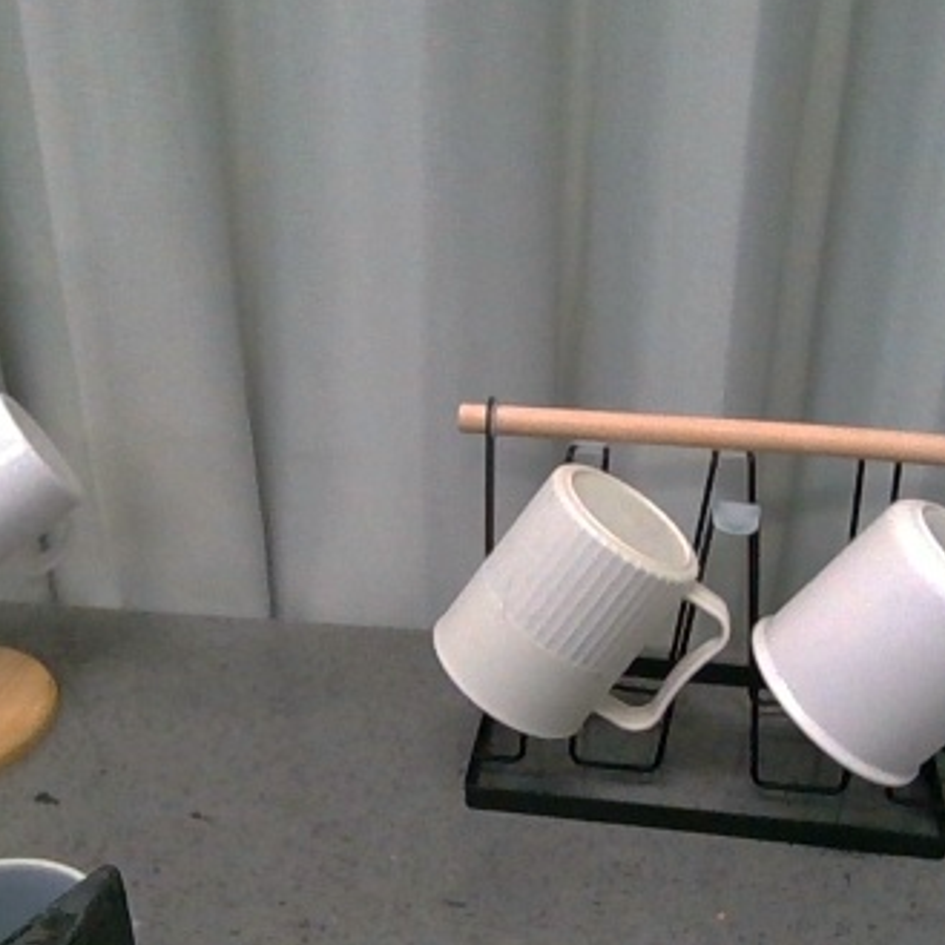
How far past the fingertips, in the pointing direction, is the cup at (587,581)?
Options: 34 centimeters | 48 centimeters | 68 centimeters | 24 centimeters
34 centimeters
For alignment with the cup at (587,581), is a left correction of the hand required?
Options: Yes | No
No
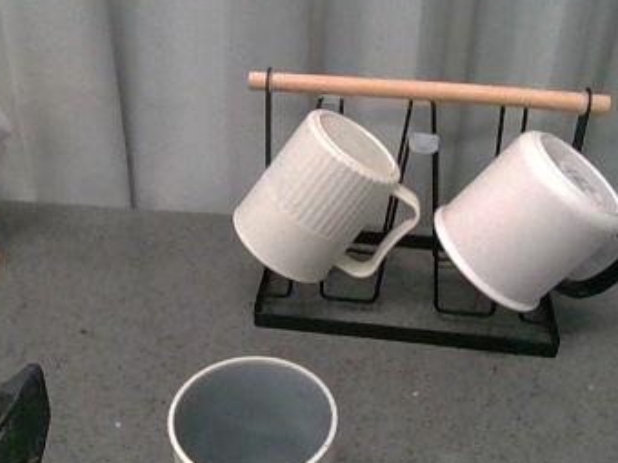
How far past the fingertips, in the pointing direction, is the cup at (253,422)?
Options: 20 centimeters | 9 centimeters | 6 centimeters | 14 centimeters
20 centimeters
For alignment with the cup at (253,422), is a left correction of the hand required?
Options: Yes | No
Yes
